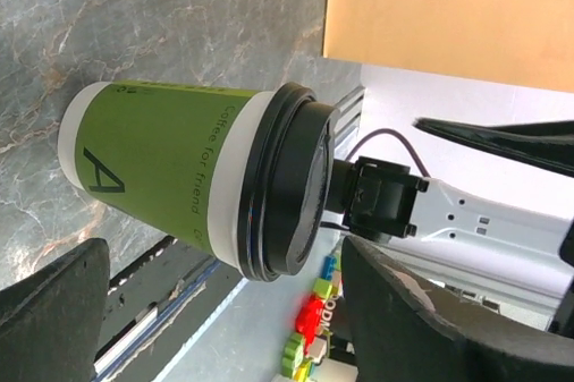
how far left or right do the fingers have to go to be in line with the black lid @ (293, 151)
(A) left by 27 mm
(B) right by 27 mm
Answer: B
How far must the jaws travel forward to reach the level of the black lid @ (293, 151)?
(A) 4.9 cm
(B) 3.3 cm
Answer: A
